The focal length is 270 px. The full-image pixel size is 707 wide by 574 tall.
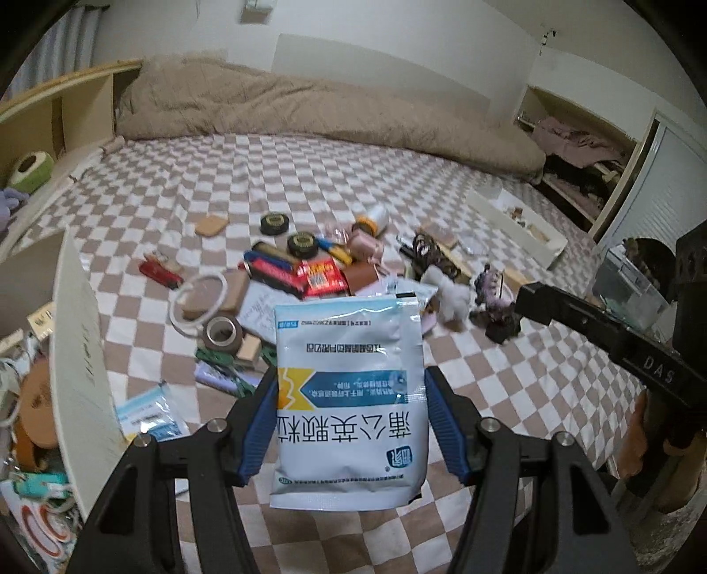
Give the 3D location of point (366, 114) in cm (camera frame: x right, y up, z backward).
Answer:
(5.8, 69.1, -81.6)

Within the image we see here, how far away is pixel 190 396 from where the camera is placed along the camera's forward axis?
21.4cm

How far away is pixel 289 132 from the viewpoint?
30.36 inches

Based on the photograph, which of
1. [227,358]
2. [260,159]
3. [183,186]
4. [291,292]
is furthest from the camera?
[260,159]

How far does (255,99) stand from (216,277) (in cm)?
79.0

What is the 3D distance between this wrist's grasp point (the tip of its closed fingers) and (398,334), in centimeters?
3.2

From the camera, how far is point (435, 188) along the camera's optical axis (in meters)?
0.726

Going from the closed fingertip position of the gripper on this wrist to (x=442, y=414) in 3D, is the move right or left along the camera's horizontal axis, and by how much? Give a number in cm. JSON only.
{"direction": "right", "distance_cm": 3.3}

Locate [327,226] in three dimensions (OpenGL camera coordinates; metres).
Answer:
(-0.041, 0.133, -0.454)

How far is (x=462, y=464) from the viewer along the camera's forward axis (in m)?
0.065

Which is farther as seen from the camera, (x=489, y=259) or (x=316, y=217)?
(x=489, y=259)

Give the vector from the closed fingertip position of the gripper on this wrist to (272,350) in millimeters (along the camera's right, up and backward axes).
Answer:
(-80, -14, -137)

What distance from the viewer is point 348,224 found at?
468mm

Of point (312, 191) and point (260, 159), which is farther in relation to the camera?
point (260, 159)

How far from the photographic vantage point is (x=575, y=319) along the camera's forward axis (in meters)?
0.120

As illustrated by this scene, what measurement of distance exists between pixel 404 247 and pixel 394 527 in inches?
16.11

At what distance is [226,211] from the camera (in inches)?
17.12

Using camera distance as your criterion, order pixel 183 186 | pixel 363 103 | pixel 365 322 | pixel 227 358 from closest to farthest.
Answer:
pixel 365 322, pixel 227 358, pixel 183 186, pixel 363 103

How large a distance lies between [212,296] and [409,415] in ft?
0.843

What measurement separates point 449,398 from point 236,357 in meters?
0.223

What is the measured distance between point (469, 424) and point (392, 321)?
0.058 m

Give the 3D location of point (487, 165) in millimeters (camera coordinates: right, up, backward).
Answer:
(614, 620, -998)

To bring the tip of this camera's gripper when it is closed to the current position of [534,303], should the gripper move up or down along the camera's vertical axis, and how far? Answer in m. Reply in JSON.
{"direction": "up", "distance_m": 0.035}

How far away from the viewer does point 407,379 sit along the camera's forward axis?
0.367ft

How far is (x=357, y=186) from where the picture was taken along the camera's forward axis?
594 millimetres

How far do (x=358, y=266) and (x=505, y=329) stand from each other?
0.234 m

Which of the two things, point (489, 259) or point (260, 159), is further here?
point (260, 159)
